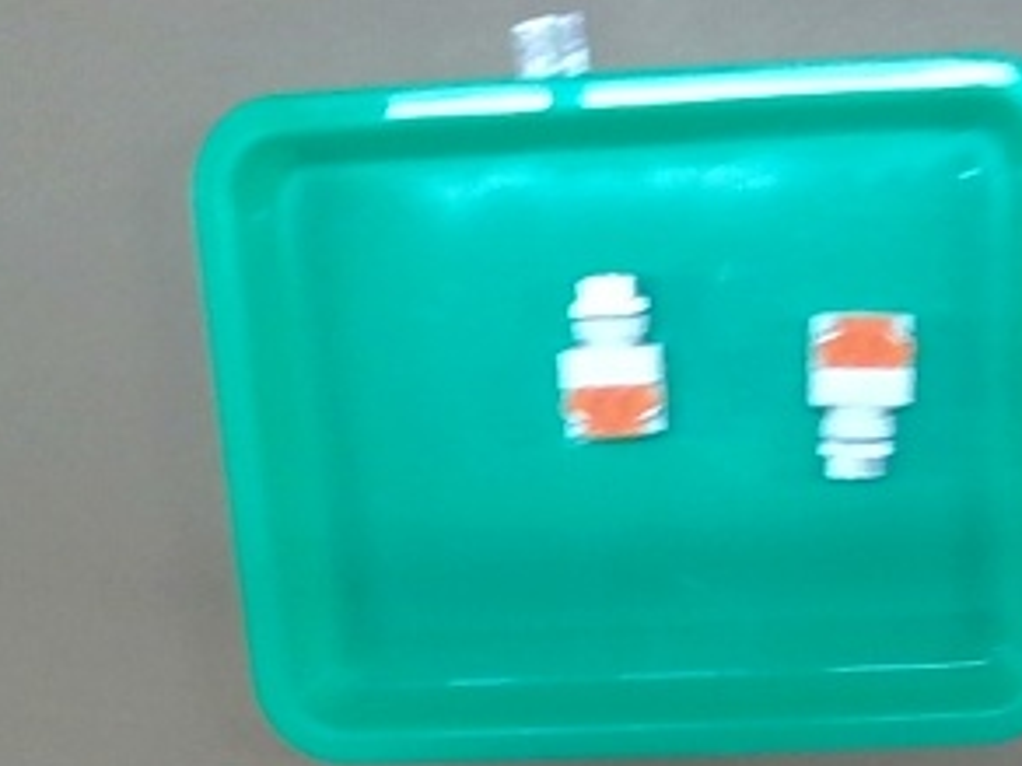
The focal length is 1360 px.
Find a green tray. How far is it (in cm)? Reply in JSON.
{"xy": [470, 582], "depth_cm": 56.7}
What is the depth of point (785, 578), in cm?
56.2
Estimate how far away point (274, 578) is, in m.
0.54
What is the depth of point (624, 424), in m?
0.52
